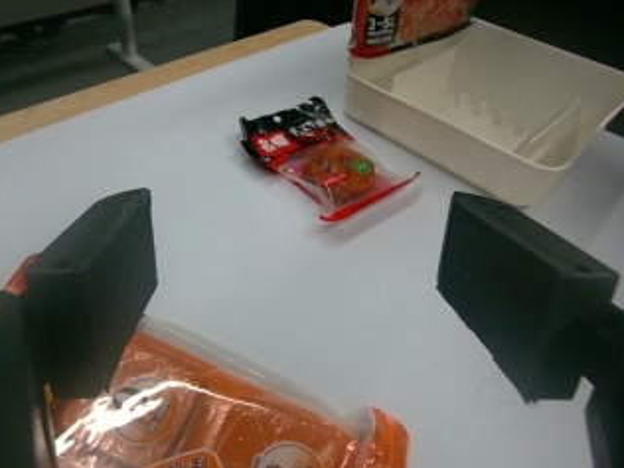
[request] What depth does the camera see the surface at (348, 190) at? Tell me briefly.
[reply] That's 14.1 inches.
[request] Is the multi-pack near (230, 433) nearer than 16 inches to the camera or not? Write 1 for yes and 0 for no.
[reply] 1
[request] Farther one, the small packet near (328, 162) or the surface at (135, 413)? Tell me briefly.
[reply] The small packet near (328, 162), by depth.
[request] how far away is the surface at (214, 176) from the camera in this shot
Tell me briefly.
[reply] About 14.7 inches from the camera.
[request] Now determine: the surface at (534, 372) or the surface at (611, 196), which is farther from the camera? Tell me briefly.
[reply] The surface at (611, 196), I'd say.
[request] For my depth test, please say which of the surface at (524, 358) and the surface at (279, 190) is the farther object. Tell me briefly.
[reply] I'd go with the surface at (279, 190).
